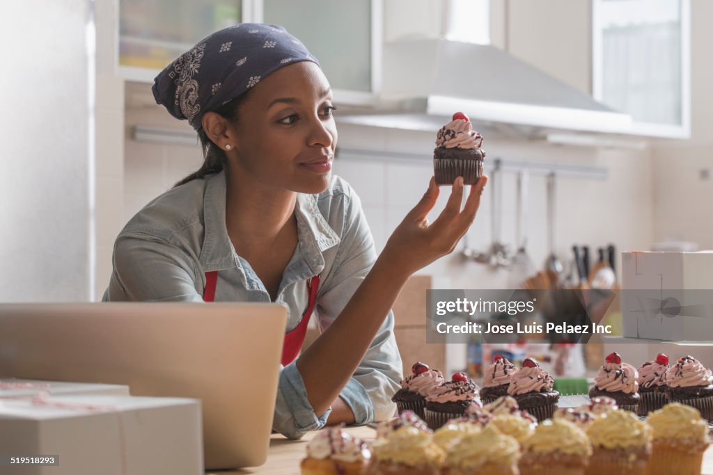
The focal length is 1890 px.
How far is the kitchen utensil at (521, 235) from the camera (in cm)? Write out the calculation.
Endpoints: (526, 171), (519, 284)
Physical span ≈ 36.9 cm
Span in pixels = sqrt((526 - 519)^2 + (284 - 171)^2) = 113 px
Depth = focal length * physical span / span in pixels = 1890 * 36.9 / 113 = 617.2 cm
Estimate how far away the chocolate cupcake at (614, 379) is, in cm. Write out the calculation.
Endpoints: (590, 387), (639, 403)
Physical span ≈ 6.8 cm
Span in pixels = sqrt((639 - 590)^2 + (403 - 387)^2) = 52 px
Depth = focal length * physical span / span in pixels = 1890 * 6.8 / 52 = 247.2 cm
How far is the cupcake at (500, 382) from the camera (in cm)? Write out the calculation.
Endpoints: (504, 355), (486, 404)
Physical span ≈ 6.8 cm
Span in pixels = sqrt((504 - 486)^2 + (404 - 355)^2) = 52 px
Depth = focal length * physical span / span in pixels = 1890 * 6.8 / 52 = 247.2 cm
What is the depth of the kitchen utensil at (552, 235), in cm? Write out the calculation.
Endpoints: (549, 173), (552, 284)
Physical span ≈ 37.4 cm
Span in pixels = sqrt((552 - 549)^2 + (284 - 173)^2) = 111 px
Depth = focal length * physical span / span in pixels = 1890 * 37.4 / 111 = 636.8 cm
